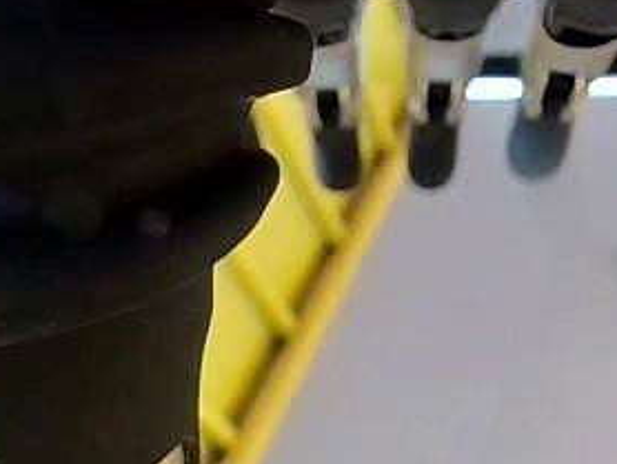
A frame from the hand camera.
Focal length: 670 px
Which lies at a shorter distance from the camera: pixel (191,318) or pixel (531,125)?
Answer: pixel (191,318)
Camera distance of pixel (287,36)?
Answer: 2.8 inches
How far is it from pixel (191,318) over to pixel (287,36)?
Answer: 1.3 inches
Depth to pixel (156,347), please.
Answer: 2.8 inches
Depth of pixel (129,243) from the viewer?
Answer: 2.5 inches
